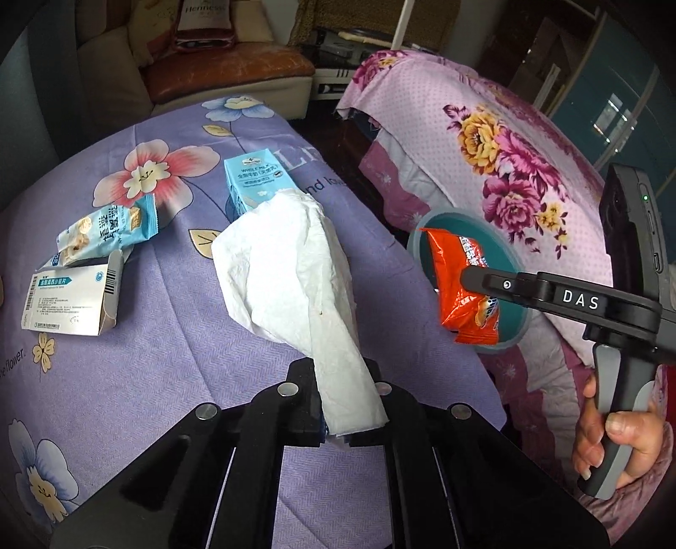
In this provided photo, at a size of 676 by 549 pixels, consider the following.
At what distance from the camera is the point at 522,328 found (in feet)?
0.954

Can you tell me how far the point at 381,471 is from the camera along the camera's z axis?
14.4 centimetres

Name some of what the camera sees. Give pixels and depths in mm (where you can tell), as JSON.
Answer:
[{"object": "blue snack packet", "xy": [110, 232], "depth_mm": 163}, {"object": "white box", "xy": [72, 304]}, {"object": "purple cloth", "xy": [178, 346], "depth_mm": 161}, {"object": "white tissue", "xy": [292, 270], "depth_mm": 113}, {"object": "milk carton", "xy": [258, 182], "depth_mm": 206}]

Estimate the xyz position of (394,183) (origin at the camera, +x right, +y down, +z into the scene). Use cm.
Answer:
(16.9, -23.7, 63.2)

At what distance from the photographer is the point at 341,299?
0.340 ft

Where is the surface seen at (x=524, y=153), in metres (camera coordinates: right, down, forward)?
(0.364, -0.226, 0.343)

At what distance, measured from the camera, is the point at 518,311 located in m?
0.333

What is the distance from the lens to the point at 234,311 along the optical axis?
0.123 m

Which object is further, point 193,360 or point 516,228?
point 516,228

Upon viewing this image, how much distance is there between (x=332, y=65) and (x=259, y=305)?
4.838 feet

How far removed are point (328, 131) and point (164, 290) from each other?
1268mm

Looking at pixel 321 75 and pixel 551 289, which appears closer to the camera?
pixel 551 289

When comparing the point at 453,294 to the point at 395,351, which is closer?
the point at 453,294

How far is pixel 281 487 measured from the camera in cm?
12.7

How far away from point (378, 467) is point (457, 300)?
13.3 cm

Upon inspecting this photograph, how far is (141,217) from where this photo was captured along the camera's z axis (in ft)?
0.570

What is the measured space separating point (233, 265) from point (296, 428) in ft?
0.288

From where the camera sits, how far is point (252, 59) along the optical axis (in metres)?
0.687
